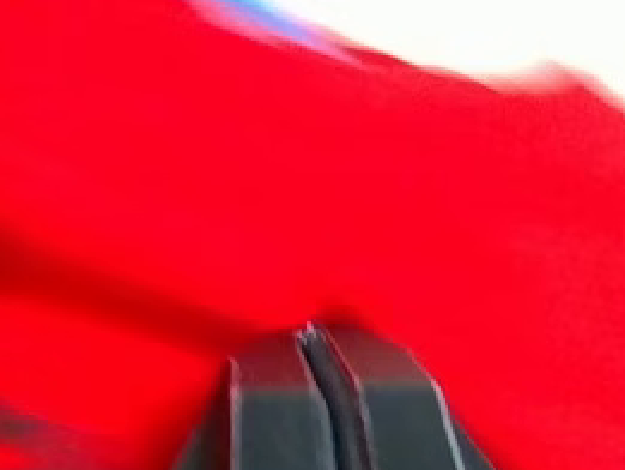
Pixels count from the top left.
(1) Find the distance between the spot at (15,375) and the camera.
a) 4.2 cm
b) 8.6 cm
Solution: b)
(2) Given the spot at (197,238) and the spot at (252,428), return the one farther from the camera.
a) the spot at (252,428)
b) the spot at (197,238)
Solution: b)
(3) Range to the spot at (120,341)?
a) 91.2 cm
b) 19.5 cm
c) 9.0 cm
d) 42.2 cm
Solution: c)
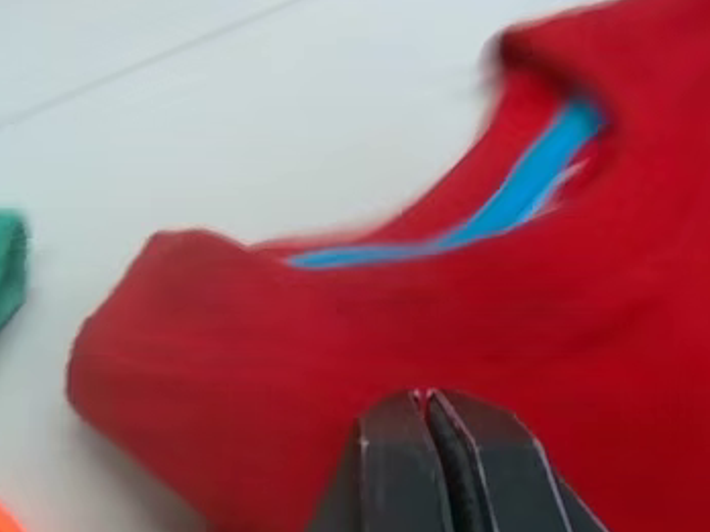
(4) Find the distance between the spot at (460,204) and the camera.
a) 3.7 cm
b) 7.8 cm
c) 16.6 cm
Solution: c)
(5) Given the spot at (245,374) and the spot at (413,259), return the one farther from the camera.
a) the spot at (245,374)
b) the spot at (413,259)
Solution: b)
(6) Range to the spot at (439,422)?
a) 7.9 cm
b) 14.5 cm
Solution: a)
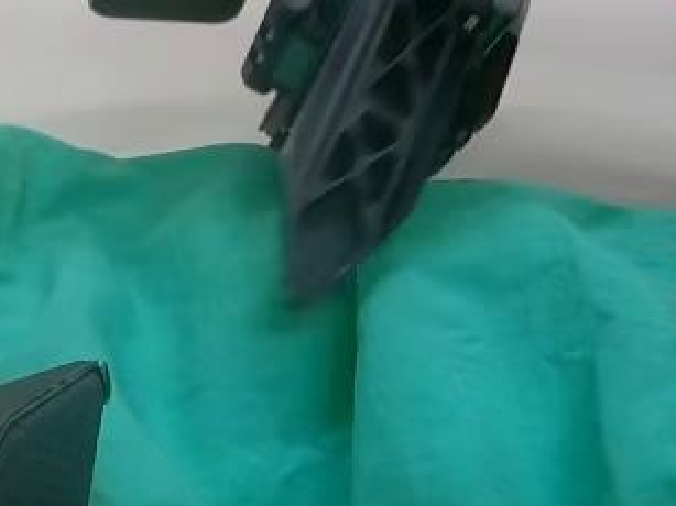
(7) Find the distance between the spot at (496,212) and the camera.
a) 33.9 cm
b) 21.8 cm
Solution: b)
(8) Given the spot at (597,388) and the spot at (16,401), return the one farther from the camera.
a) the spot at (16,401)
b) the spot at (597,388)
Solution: b)
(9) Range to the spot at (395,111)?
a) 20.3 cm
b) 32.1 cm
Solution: a)
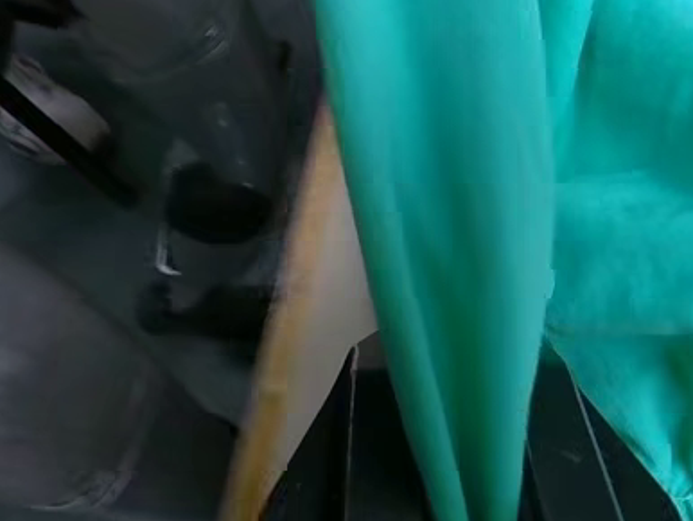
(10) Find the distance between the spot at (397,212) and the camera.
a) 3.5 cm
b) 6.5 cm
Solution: b)
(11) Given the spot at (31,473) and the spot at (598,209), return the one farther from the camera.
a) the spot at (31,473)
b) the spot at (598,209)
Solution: a)
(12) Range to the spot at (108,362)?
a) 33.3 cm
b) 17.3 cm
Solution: a)
